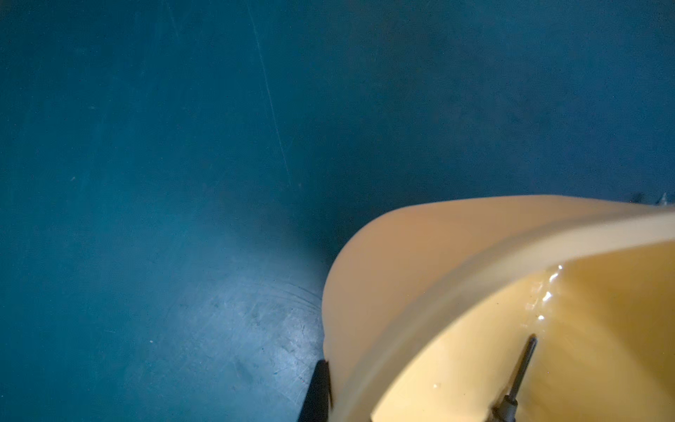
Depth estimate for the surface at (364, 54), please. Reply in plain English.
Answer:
Measured from the camera, the surface at (364, 54) is 0.139 meters away.
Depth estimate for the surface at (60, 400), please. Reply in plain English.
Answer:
Measured from the camera, the surface at (60, 400) is 0.148 meters away.
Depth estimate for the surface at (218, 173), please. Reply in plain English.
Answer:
Measured from the camera, the surface at (218, 173) is 0.139 meters away.
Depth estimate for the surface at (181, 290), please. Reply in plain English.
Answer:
Measured from the camera, the surface at (181, 290) is 0.146 meters away.
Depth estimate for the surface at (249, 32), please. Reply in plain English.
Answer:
Measured from the camera, the surface at (249, 32) is 0.131 meters away.
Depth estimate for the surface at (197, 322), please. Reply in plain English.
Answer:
Measured from the camera, the surface at (197, 322) is 0.150 meters away.
